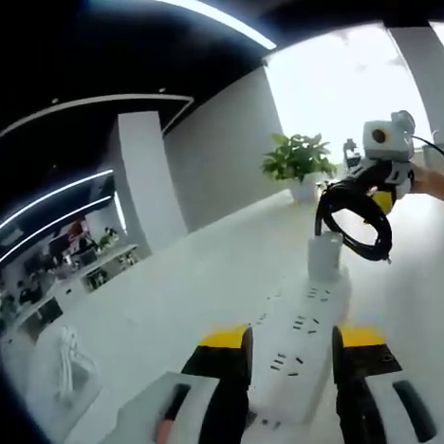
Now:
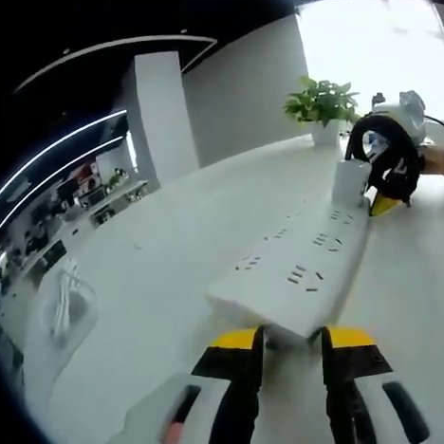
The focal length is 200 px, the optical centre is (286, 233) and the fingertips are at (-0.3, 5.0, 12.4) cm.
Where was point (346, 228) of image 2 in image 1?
[324, 305]
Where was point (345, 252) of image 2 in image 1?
[325, 331]
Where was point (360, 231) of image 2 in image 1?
[339, 304]
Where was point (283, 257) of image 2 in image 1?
[265, 345]
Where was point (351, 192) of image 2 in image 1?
[326, 267]
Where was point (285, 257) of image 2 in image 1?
[266, 345]
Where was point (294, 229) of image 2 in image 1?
[274, 313]
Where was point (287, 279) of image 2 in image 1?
[270, 367]
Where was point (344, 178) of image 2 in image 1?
[317, 255]
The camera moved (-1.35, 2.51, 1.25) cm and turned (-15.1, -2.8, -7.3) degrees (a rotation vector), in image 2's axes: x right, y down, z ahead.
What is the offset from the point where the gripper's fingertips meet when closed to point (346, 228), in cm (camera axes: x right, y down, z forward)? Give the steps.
Match in image 1: (324, 305)
Lens distortion: too large to triangulate
Depth: about 19.4 cm
Right of the camera: about 6.1 cm
Down from the camera: about -0.5 cm
From the fingertips = (right, down, depth) - fingertips = (6.1, -0.5, 19.4) - (-0.3, 5.0, 12.4) = (6.4, -5.5, 7.0) cm
Is that point where the fingertips would close? no
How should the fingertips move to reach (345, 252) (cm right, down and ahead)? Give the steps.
Match in image 1: (325, 331)
Lens distortion: too large to triangulate
Depth: about 16.1 cm
Right of the camera: about 5.0 cm
Down from the camera: about 1.6 cm
From the fingertips = (right, down, depth) - fingertips = (5.0, 1.6, 16.1) - (-0.3, 5.0, 12.4) = (5.3, -3.4, 3.7) cm
Is that point where the fingertips would close? no
